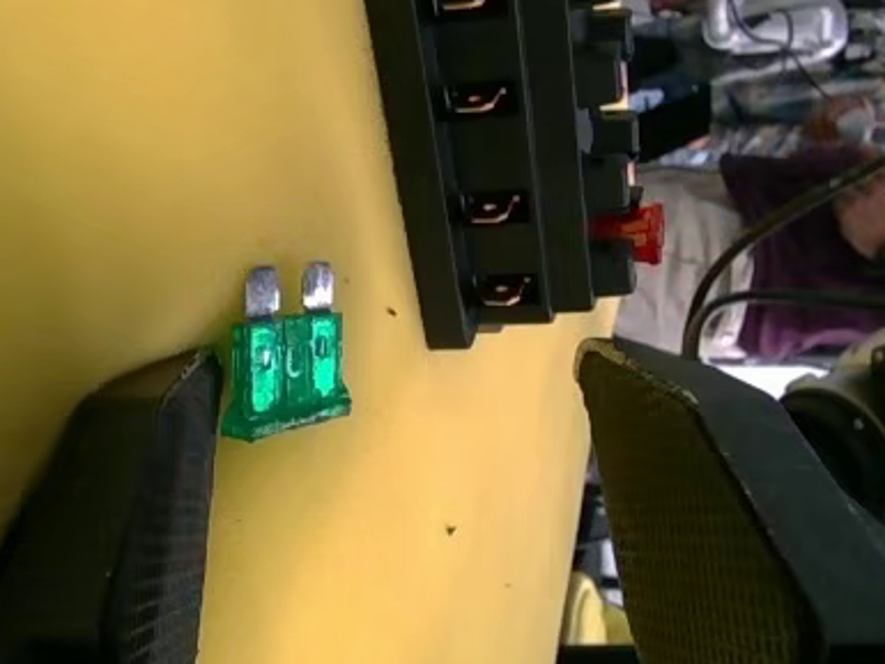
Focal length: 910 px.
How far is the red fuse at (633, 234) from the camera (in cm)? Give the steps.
Real size ≈ 1.2 cm
Endpoints: (591, 234), (663, 234)
Size in the image = 663 − 591 = 72 px
Depth = focal length × real size ÷ size in the image = 910 × 1.2 ÷ 72 = 15.2 cm
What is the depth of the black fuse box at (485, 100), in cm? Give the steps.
Real size ≈ 4.0 cm
Endpoints: (385, 105), (622, 95)
Size in the image = √((622 − 385)² + (105 − 95)²) = 237 px
Depth = focal length × real size ÷ size in the image = 910 × 4.0 ÷ 237 = 15.4 cm
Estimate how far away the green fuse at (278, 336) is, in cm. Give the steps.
Real size ≈ 2.1 cm
Endpoints: (273, 268), (287, 429)
Size in the image = √((287 − 273)² + (429 − 268)²) = 162 px
Depth = focal length × real size ÷ size in the image = 910 × 2.1 ÷ 162 = 11.8 cm
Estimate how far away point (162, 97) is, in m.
0.095
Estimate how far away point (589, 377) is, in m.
0.100
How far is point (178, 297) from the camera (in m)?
0.099
